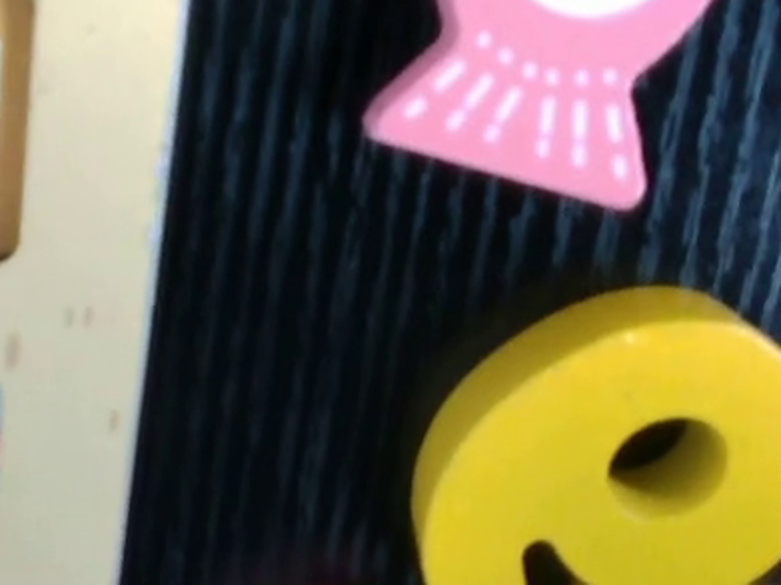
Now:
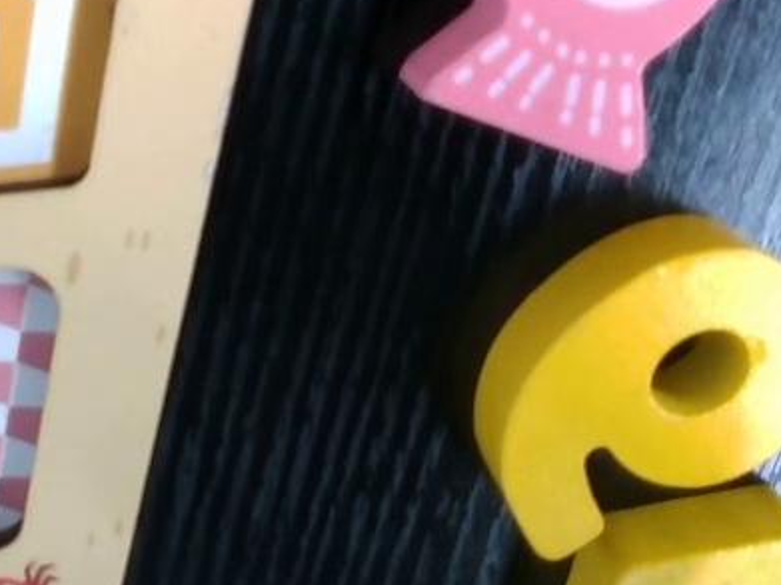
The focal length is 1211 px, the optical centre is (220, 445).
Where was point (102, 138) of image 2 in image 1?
[32, 208]
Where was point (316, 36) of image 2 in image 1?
[266, 85]
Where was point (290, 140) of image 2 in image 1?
[249, 202]
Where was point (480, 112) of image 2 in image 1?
[440, 149]
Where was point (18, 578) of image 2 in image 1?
out of view
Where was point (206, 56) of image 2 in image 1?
[138, 112]
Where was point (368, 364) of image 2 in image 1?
[363, 450]
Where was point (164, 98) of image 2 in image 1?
[96, 161]
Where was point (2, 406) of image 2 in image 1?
out of view
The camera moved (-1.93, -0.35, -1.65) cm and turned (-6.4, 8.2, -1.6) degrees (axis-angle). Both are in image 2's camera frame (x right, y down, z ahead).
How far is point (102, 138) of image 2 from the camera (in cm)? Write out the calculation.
Match in image 1: (32, 208)
Lens distortion: small
With the camera's turn undone = (32, 208) rotated by (6.4, -8.2, 1.6) degrees = (-150, 45)
Disparity in x = -150 - 102 = -252 px
Pixels from centre = -150 - 220 = -370 px
Depth = (focal length · move right - pixels from centre · move ahead) / disparity = (1211 · (-1.93) - (-370) · (-1.65)) / (-252) = (-2337.23 - 610.5) / (-252) = -2947.73 / (-252) = 11.7 cm
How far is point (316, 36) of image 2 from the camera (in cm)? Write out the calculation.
Match in image 1: (266, 85)
Lens distortion: small
With the camera's turn undone = (266, 85) rotated by (6.4, -8.2, 1.6) degrees = (103, -71)
Disparity in x = 103 - 316 = -213 px
Pixels from centre = 103 - 220 = -117 px
Depth = (focal length · move right - pixels from centre · move ahead) / disparity = (1211 · (-1.93) - (-117) · (-1.65)) / (-213) = (-2337.23 - 193.05) / (-213) = -2530.28 / (-213) = 11.9 cm
